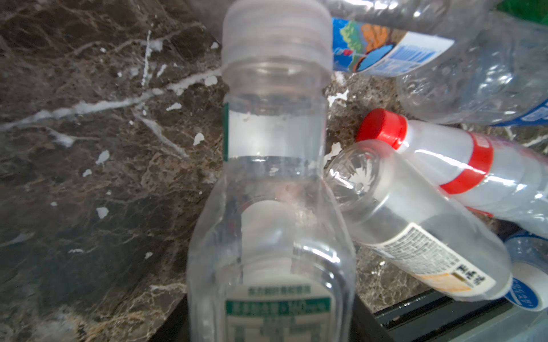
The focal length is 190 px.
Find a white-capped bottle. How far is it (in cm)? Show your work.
Location: (415, 226)
Opposite edges: (391, 261), (445, 196)
Span in the image = √((445 - 391)² + (261 - 196)²) = 85 px
Real span ≈ 4.9 cm
Depth = focal length × real span / span in the image = 190 × 4.9 / 85 = 11.0 cm
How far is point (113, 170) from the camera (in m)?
0.116
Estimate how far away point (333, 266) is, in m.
0.054
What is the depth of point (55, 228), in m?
0.111
